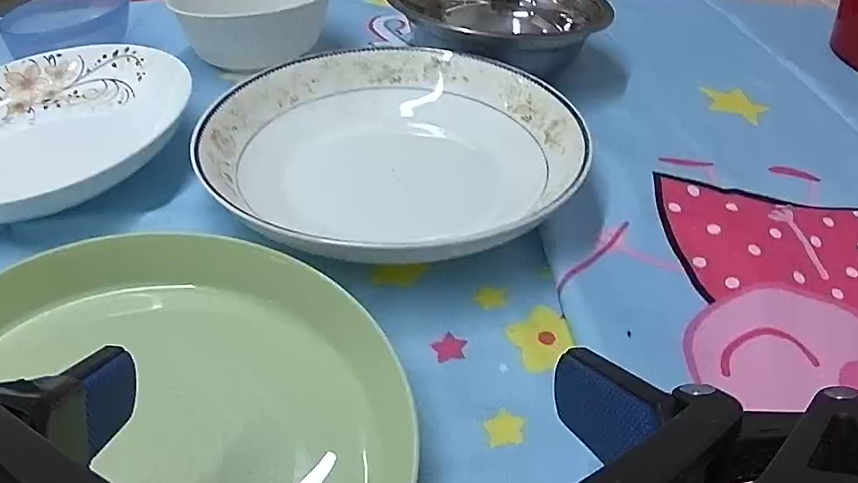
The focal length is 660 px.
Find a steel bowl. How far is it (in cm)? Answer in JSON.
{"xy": [504, 10], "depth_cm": 43.2}
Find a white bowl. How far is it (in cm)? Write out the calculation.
Position in the image: (250, 18)
Endpoints: (184, 32), (328, 1)
Size in the image = sqrt((328 - 184)^2 + (32 - 1)^2) = 147 px
Real size: about 9.2 cm
Depth = focal length * real size / size in the image = 660 * 9.2 / 147 = 41.3 cm
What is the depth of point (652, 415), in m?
0.092
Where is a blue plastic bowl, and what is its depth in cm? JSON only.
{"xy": [74, 6], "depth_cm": 47.2}
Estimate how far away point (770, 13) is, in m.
0.522
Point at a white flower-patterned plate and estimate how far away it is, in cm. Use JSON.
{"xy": [367, 153], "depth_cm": 32.9}
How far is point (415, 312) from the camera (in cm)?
23.7
